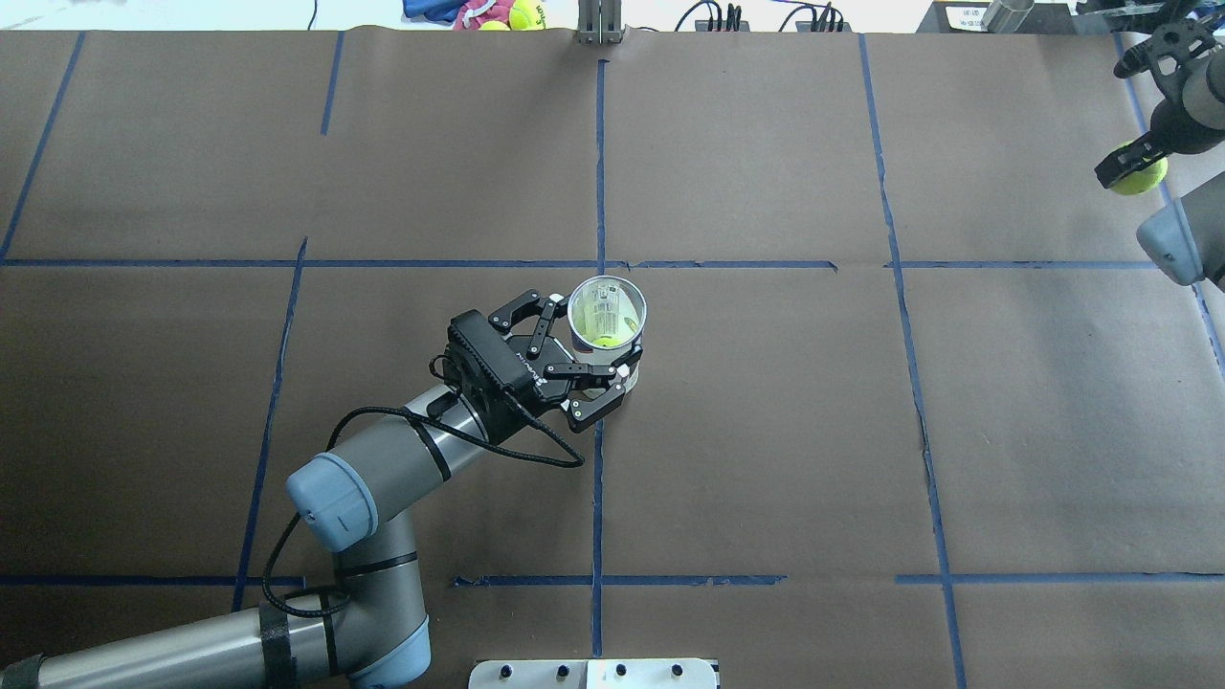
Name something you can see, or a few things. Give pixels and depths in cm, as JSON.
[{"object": "blue cloth", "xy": [437, 12], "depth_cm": 117.7}, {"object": "tennis balls beside cloth", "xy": [523, 14], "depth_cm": 111.3}, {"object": "aluminium frame post", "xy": [599, 21], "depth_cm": 99.2}, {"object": "pink cloth", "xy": [475, 13], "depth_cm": 115.7}, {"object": "small metal cylinder", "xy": [1004, 15], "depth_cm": 106.4}]
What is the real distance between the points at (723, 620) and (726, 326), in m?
0.352
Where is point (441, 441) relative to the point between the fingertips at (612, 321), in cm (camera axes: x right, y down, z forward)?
-14.0, 10.4, -12.4
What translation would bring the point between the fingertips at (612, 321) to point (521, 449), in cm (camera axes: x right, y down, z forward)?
-11.2, 15.2, 13.8
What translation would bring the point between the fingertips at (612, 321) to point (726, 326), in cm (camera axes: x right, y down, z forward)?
14.7, 0.1, 18.6
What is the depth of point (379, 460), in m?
0.532
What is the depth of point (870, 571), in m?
0.763
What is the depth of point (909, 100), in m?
0.994
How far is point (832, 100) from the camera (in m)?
0.994
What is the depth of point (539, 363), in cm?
62.9
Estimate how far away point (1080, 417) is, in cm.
82.5
